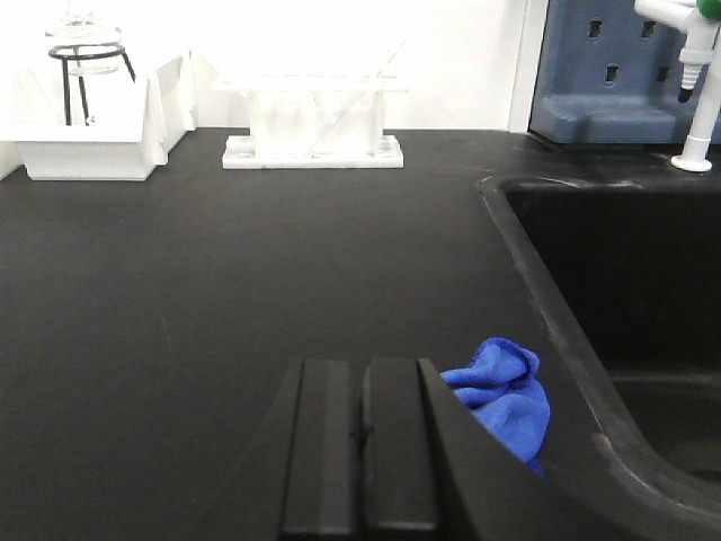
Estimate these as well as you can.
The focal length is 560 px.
Q1. Give me the depth of the tap. If something is missing from the image, reply "can't see it".
A1. Approximately 52 centimetres.

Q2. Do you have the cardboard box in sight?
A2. No.

Q3. Which of the two, pixel column 531, row 300 or pixel column 692, row 294, is further from the camera?
A3. Pixel column 692, row 294.

Q4. Where in the image do you see the cloth, and how far from the camera (in cm)? If something is missing from the image, reply "can't see it".
A4. column 504, row 392, 33 centimetres

